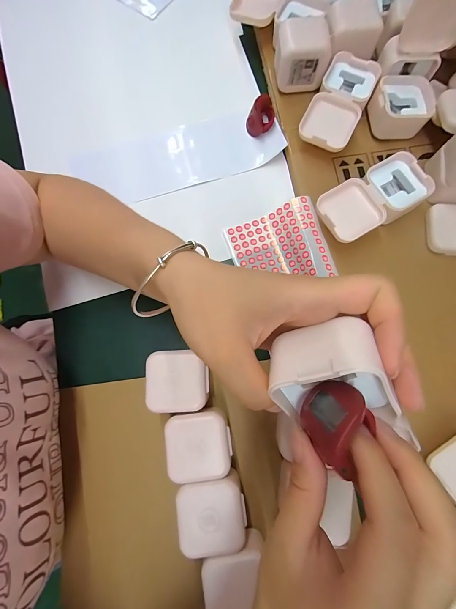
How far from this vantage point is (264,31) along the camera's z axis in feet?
1.227

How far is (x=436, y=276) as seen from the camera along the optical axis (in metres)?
0.312

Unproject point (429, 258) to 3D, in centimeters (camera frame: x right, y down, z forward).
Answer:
(21.4, -4.9, 31.4)

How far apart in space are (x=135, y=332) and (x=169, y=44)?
44.1 centimetres

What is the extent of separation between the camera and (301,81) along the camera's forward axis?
13.69 inches

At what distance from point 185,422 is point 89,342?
0.141 meters

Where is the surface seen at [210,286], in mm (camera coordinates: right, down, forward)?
(-10, -10, 158)

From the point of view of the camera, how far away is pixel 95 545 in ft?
0.919

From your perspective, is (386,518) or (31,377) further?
(31,377)

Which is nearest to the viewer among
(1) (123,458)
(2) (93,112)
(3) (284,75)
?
(1) (123,458)

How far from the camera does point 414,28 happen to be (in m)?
0.290

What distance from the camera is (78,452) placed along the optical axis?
303mm

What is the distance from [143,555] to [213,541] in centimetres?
9.7

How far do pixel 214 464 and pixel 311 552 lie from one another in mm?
125

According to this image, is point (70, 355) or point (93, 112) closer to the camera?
point (70, 355)

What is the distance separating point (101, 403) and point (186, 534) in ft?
0.486

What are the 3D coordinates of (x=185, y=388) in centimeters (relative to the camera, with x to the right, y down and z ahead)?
(-3.7, 7.5, 26.2)

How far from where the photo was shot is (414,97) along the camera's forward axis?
0.329m

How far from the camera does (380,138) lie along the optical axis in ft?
1.131

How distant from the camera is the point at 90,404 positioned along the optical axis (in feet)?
1.018

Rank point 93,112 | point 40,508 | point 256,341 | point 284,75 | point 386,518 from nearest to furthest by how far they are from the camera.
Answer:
point 386,518
point 256,341
point 40,508
point 284,75
point 93,112

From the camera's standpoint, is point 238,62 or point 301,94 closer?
point 301,94

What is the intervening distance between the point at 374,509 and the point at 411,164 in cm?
31.7
